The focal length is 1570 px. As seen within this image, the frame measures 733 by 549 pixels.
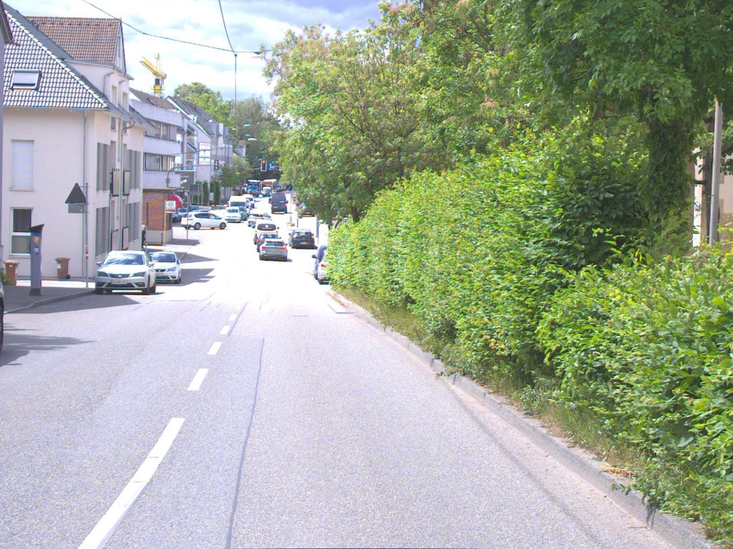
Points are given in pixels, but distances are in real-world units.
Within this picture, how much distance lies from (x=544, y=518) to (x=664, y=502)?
0.71m

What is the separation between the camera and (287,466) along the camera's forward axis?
10.9 meters

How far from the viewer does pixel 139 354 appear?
68.4 feet

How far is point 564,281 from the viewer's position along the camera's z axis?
13.5 metres

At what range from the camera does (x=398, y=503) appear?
9.36 metres

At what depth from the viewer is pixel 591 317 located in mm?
11665

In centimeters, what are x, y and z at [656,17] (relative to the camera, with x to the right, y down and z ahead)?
(209, -184, 1133)

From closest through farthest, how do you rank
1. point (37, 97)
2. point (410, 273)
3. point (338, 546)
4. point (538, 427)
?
point (338, 546) → point (538, 427) → point (410, 273) → point (37, 97)

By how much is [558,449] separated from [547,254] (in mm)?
2226

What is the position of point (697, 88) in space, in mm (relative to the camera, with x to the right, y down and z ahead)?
(2349, -1314, 11179)

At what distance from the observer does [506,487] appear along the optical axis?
10219mm

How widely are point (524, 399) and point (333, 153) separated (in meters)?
41.0

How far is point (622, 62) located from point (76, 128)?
5867 centimetres

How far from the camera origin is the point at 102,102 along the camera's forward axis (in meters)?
67.3

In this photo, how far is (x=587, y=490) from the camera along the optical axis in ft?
33.6

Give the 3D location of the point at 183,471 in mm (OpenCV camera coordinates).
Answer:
(-1215, 1303, 10423)

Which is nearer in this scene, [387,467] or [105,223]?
[387,467]

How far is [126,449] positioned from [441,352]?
416 inches

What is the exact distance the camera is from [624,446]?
35.7 feet

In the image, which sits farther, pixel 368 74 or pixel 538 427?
pixel 368 74

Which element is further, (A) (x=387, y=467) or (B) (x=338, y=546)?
(A) (x=387, y=467)

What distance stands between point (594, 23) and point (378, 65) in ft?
113

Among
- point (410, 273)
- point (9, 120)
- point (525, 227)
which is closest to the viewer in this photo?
point (525, 227)
